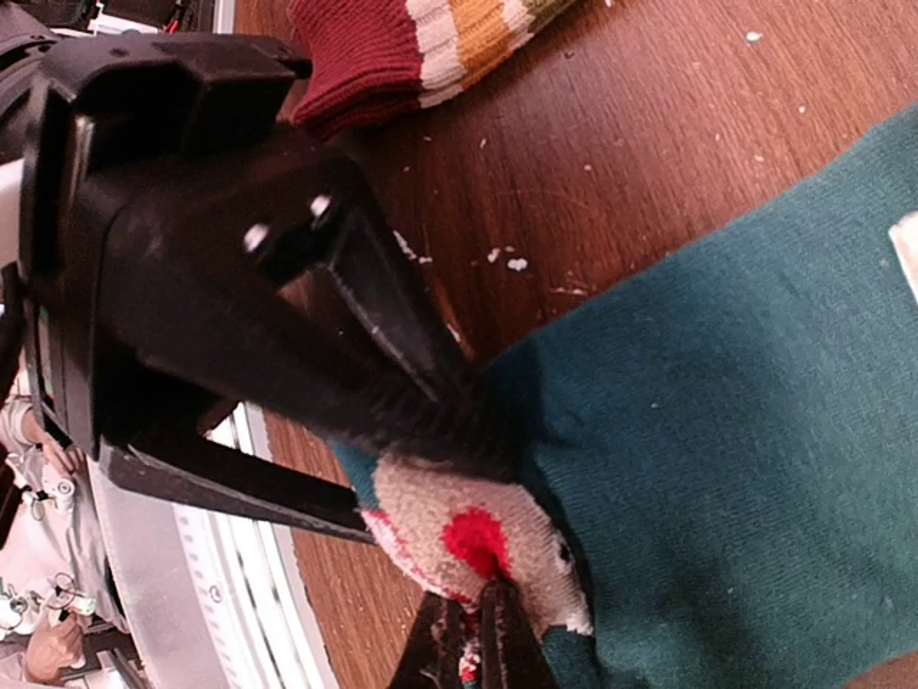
[request] Drag the teal cloth seen at (719,412) horizontally toward the nearest side edge of the frame. Which of its sides is at the front, right or left?
[reply] right
[request] After a pan to centre the teal cloth seen at (719,412) that stops halfway, on which side of centre does the teal cloth seen at (719,412) remain, right or left?
[reply] right
